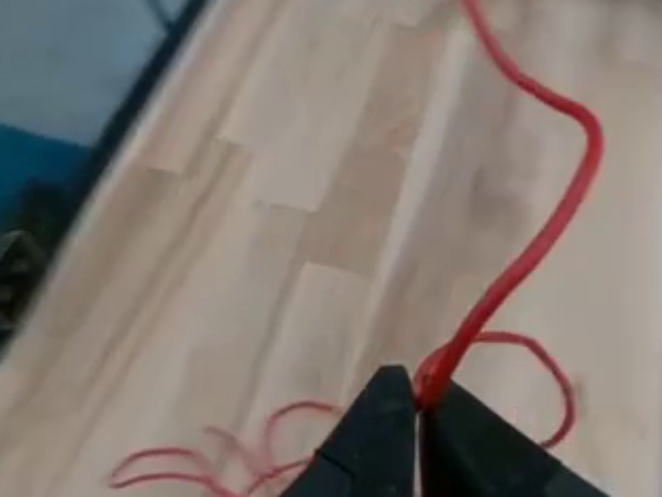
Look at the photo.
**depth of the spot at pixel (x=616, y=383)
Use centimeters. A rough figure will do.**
approx. 38 centimeters

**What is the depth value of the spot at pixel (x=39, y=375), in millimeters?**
approx. 372 millimeters

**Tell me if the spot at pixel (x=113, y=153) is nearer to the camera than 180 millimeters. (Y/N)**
N

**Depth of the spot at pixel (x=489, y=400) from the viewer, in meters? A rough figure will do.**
approx. 0.37 meters

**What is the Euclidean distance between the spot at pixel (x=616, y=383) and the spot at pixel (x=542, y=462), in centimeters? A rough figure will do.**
approx. 35 centimeters

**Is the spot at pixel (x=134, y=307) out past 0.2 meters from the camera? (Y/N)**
Y

